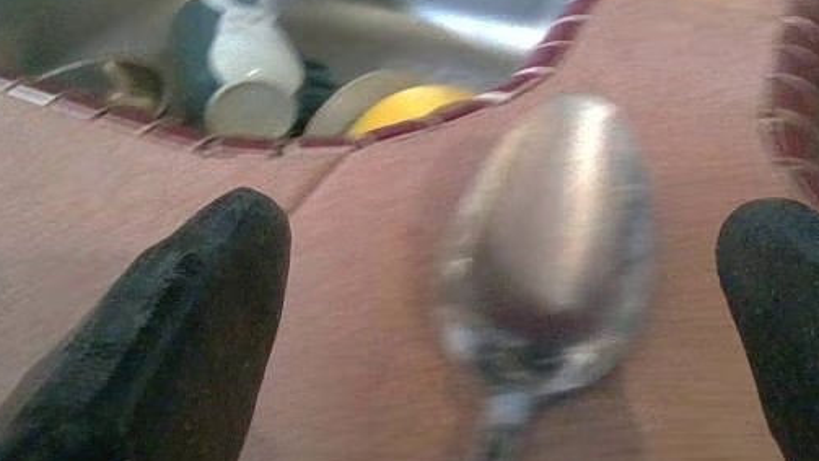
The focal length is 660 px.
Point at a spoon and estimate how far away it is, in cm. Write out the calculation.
Position in the image: (547, 241)
Endpoints: (444, 340), (628, 343)
Size in the image = sqrt((628 - 444)^2 + (343 - 340)^2) = 184 px
Physical size: about 3.5 cm
Distance = focal length * physical size / size in the image = 660 * 3.5 / 184 = 12.6 cm
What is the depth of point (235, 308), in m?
0.080
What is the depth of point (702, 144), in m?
0.169
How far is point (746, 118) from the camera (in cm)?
17.6
